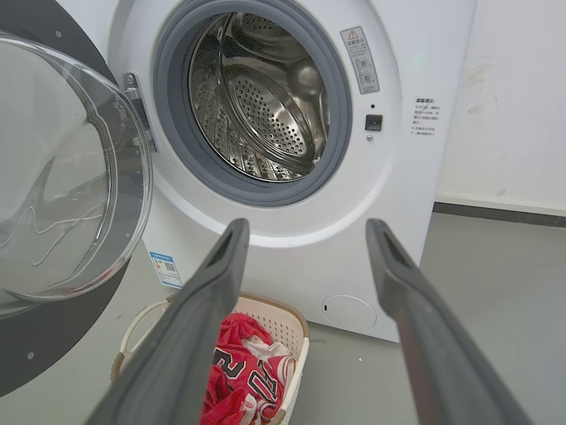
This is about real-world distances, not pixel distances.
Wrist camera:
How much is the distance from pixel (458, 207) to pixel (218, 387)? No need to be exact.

92 cm

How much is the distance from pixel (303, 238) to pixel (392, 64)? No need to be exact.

32 cm

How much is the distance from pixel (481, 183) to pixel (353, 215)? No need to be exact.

70 cm

